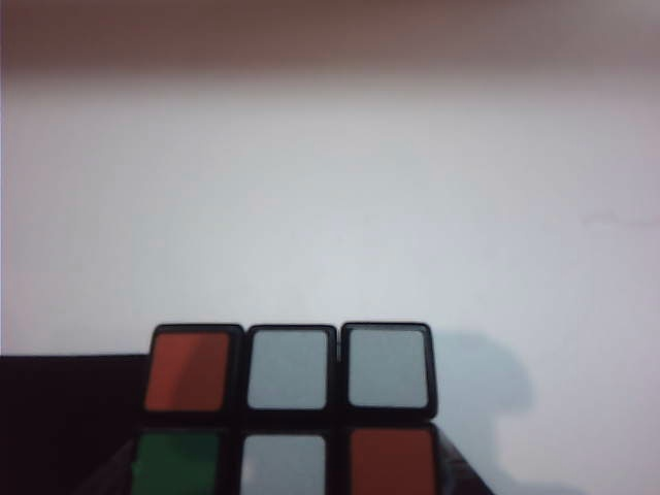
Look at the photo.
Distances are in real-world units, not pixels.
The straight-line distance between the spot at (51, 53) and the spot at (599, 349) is 0.325 metres.
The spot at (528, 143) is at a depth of 0.224 metres.
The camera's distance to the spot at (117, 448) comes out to 0.171 metres.
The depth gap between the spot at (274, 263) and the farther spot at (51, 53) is 0.075 metres.
